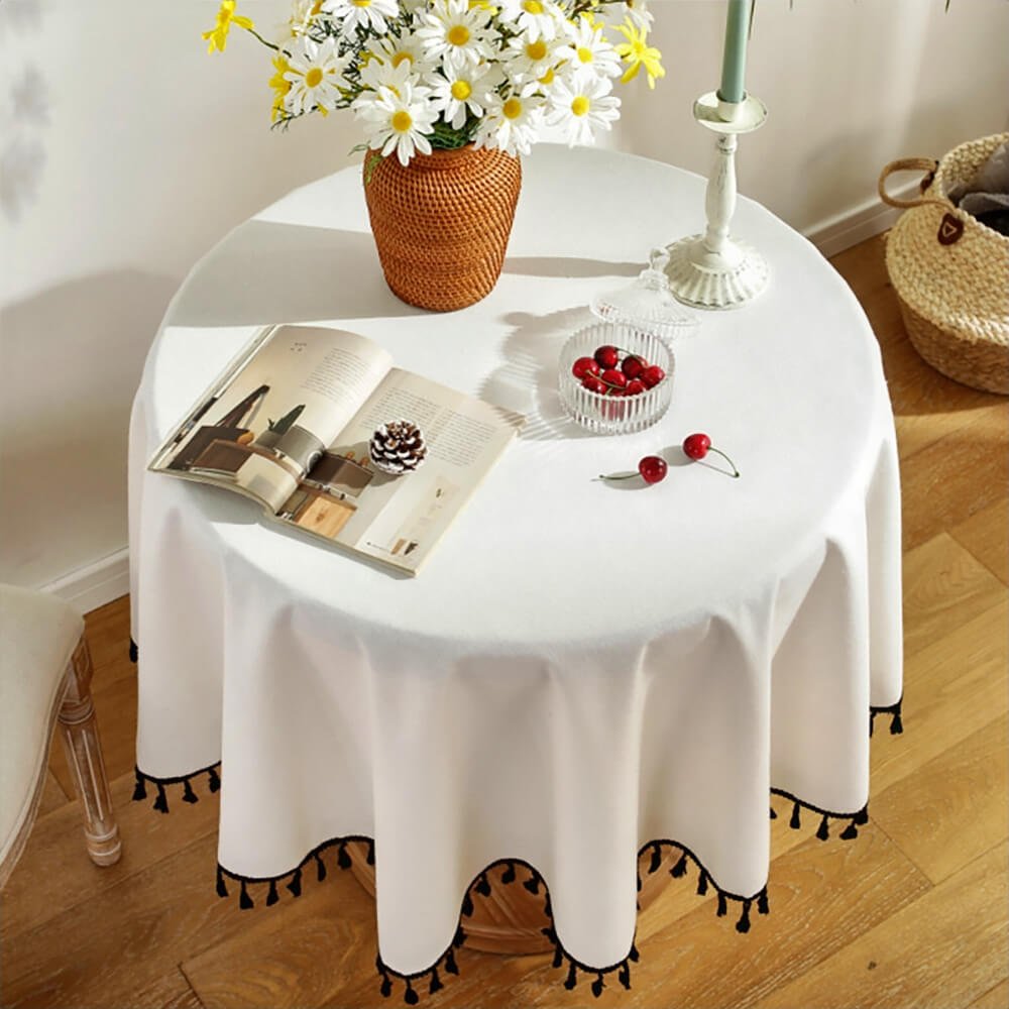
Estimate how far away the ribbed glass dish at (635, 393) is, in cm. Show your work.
Edge pixels: (558, 378), (674, 378)
Real span ≈ 11.6 cm
Apparent span = 674 - 558 = 116 px
Focal length ≈ 1300 px
Distance from the camera = focal length * real span / apparent span = 1300 * 11.6 / 116 = 130.0 cm
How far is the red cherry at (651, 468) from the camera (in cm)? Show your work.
Edge pixels: (637, 470), (668, 470)
Real span ≈ 2.9 cm
Apparent span = 668 - 637 = 31 px
Distance from the camera = focal length * real span / apparent span = 1300 * 2.9 / 31 = 121.6 cm
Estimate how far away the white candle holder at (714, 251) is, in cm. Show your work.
Edge pixels: (716, 93), (715, 309)
Real span ≈ 23.9 cm
Apparent span = sqrt((716 - 715)^2 + (309 - 93)^2) = 216 px
Distance from the camera = focal length * real span / apparent span = 1300 * 23.9 / 216 = 143.8 cm
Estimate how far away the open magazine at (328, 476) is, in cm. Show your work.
Edge pixels: (214, 384), (474, 493)
Real span ≈ 27.3 cm
Apparent span = sqrt((474 - 214)^2 + (493 - 384)^2) = 282 px
Distance from the camera = focal length * real span / apparent span = 1300 * 27.3 / 282 = 125.9 cm
